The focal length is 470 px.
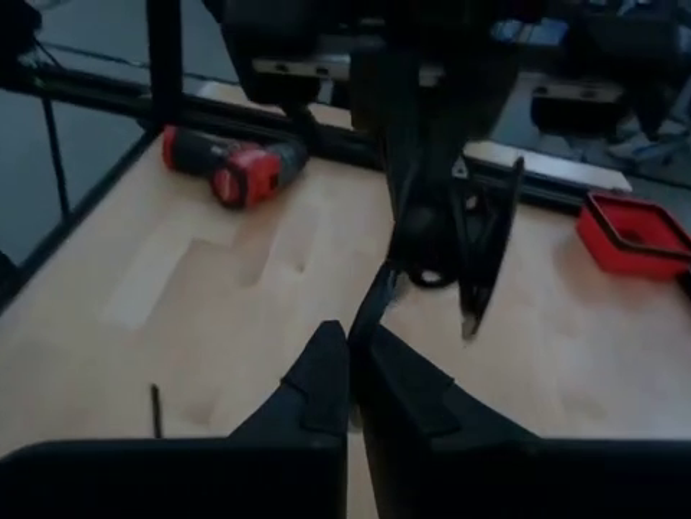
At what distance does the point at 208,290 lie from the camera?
448mm

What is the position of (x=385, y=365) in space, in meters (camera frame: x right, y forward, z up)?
(0.007, 0.080, -0.018)

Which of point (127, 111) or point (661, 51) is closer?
point (661, 51)

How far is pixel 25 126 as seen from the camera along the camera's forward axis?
6.192 ft

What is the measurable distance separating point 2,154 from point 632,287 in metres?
2.08

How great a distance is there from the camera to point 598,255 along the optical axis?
0.63m

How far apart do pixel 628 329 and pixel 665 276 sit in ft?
0.43

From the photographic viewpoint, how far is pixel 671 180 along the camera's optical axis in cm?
282.1

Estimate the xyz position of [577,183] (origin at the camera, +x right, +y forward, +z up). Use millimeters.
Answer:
(357, 750, 117)

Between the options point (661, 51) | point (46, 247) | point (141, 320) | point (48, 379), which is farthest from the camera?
point (46, 247)

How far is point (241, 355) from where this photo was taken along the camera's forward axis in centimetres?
40.2

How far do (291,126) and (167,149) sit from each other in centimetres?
19.8

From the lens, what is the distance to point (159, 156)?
23.70 inches

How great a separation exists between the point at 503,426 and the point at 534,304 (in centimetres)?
51.4

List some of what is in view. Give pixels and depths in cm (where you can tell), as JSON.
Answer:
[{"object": "drill", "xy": [236, 162], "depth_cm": 52.4}, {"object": "tray", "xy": [629, 234]}]

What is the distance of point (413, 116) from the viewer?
197mm

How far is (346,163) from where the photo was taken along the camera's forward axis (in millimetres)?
685

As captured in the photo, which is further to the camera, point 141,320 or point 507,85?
point 141,320
